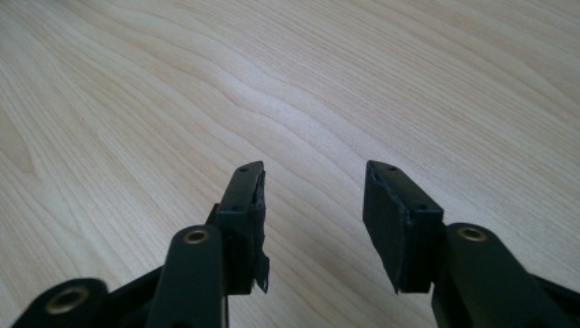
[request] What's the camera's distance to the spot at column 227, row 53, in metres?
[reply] Roughly 0.191 metres from the viewpoint.
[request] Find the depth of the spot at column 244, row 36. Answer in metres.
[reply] 0.196 metres, roughly.
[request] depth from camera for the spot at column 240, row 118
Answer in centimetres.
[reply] Approximately 17.2 centimetres.
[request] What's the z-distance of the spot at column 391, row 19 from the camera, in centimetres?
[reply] Estimated at 19.3 centimetres.
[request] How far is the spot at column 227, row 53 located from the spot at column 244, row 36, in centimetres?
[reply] I get 1.8 centimetres.
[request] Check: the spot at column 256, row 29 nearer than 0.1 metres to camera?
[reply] No.
